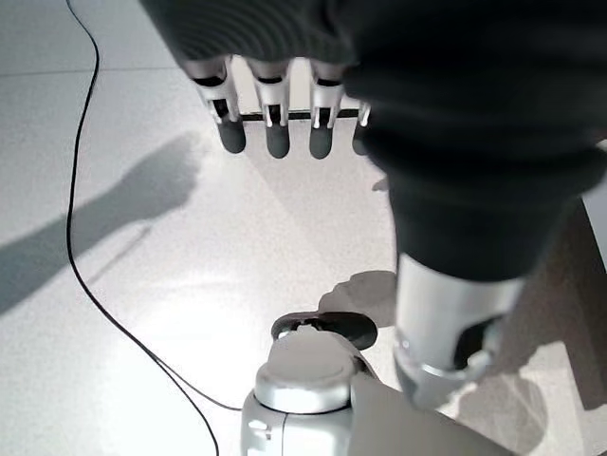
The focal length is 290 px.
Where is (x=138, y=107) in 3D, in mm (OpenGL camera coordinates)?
(-369, 333, -680)

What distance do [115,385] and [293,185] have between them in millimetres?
494

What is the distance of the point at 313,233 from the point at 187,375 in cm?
34.8

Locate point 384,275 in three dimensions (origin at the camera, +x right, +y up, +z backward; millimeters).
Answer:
(165, -44, -558)

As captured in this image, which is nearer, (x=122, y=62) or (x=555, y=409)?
(x=555, y=409)

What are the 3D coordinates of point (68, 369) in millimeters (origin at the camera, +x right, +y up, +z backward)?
(-408, -208, -521)

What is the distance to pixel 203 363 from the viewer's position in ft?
1.706

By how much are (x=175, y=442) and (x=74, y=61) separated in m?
0.887

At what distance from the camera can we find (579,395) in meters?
0.489

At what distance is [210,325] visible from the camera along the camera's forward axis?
0.539 m

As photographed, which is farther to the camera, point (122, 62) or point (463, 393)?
point (122, 62)

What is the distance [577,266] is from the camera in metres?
0.538

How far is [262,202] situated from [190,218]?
152 mm

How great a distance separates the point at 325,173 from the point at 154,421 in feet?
1.828

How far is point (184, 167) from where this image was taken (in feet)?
2.083

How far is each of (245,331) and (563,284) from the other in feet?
1.922

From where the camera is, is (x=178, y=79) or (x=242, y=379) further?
(x=178, y=79)

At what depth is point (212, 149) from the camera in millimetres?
647

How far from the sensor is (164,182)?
24.60 inches

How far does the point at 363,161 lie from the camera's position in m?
0.629

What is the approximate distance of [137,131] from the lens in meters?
0.662
